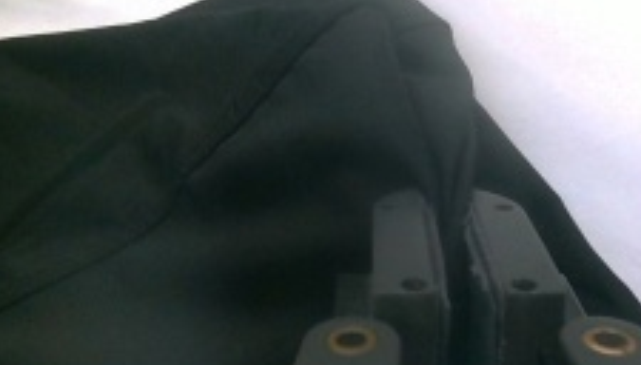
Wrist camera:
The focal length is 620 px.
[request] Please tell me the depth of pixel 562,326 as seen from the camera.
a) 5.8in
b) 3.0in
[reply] b)
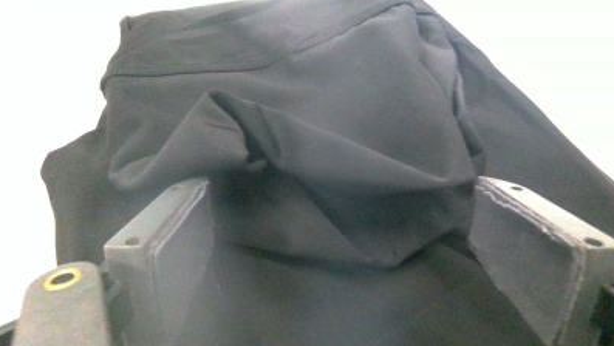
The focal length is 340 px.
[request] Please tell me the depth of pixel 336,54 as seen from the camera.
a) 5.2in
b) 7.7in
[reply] a)
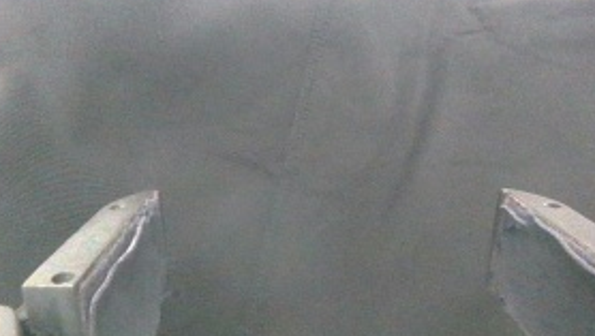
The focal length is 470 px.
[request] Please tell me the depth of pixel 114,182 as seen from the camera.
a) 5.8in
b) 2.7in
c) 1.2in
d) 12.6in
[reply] a)
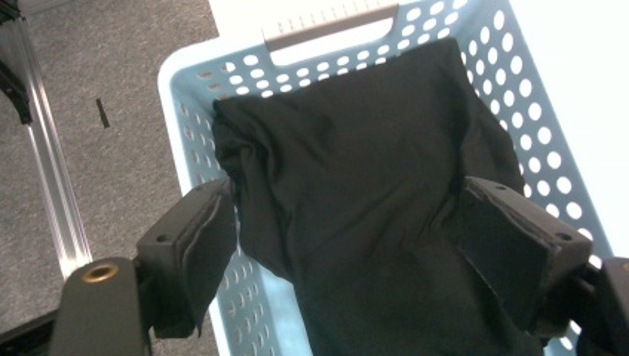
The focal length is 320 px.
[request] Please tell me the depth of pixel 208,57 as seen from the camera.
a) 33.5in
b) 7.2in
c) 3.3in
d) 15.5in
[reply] b)
